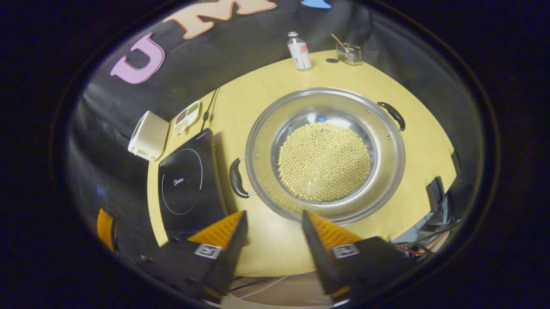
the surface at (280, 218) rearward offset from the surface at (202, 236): 17.1 centimeters.
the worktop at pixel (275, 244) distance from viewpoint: 23.1 centimeters.
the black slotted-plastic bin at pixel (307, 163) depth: No black slotted-plastic bin in this image.
